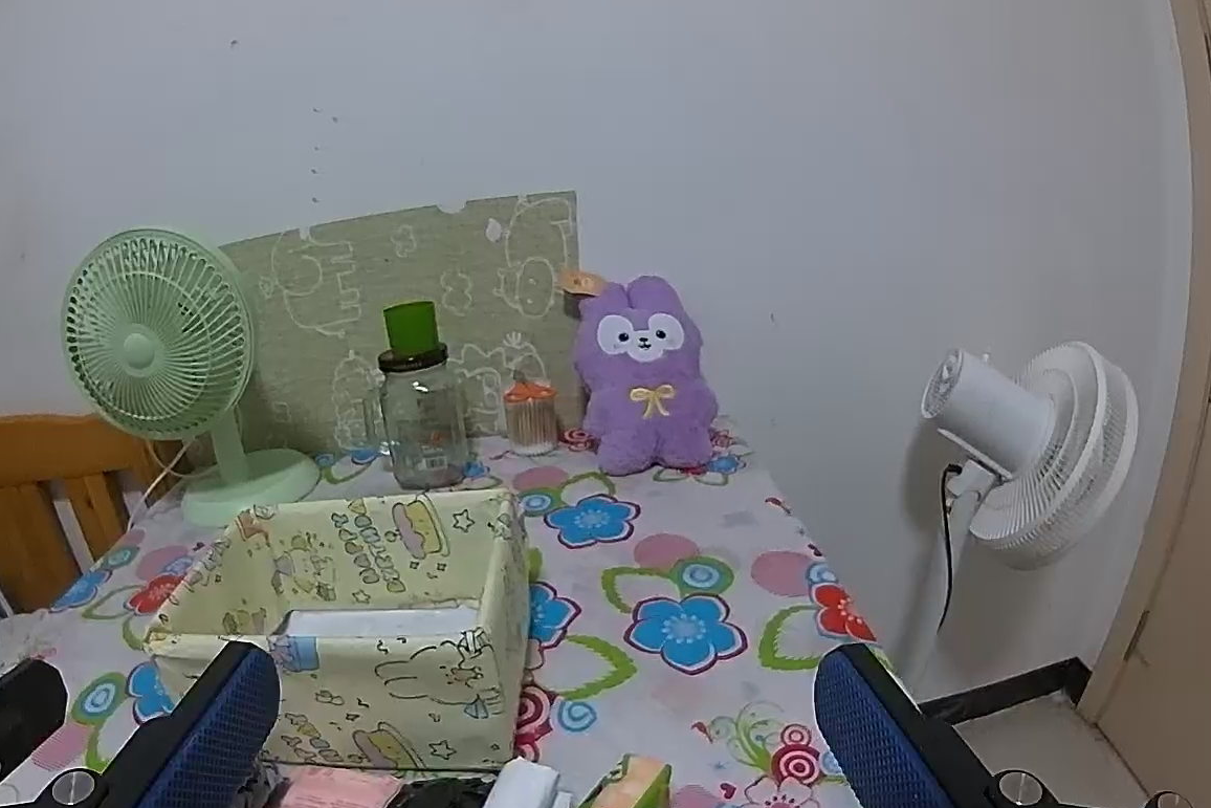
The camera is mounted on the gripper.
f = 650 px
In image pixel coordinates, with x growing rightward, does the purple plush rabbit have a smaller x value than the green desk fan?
no
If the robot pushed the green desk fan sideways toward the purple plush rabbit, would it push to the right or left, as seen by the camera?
right
